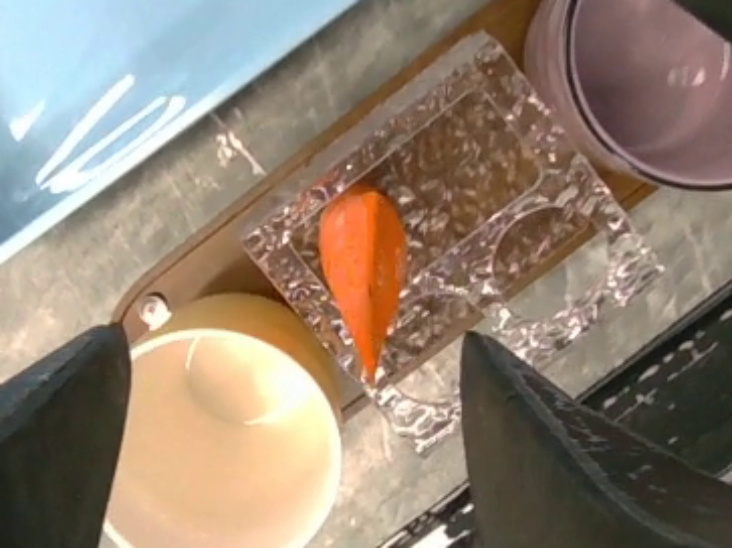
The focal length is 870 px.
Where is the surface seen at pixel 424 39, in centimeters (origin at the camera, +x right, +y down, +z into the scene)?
(2.4, -10.0, 36.7)

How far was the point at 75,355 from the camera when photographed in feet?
0.407

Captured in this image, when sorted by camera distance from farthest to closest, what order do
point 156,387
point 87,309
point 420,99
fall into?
1. point 87,309
2. point 156,387
3. point 420,99

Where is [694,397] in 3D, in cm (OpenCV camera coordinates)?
(14.8, 5.6, 40.0)

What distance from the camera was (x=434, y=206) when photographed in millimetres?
274

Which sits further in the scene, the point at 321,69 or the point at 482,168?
the point at 321,69

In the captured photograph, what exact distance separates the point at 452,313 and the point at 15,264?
0.688 feet

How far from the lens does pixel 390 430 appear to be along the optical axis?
400 mm

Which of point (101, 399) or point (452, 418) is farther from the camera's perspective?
point (452, 418)

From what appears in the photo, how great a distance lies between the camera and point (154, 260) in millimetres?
382

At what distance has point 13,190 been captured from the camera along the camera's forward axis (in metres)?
0.372

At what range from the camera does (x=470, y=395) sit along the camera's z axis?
0.145 metres

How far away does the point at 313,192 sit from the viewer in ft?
0.887

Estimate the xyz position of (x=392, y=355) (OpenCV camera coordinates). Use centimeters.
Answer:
(0.8, 2.6, 28.2)

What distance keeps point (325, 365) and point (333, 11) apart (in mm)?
118

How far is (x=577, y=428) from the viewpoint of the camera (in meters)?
0.101

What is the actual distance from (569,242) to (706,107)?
0.105 metres

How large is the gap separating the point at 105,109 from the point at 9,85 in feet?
0.141

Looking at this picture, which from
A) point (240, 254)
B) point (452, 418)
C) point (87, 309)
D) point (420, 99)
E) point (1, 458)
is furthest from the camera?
point (87, 309)

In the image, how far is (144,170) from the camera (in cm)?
37.5

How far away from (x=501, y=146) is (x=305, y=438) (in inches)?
5.15

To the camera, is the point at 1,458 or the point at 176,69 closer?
the point at 1,458
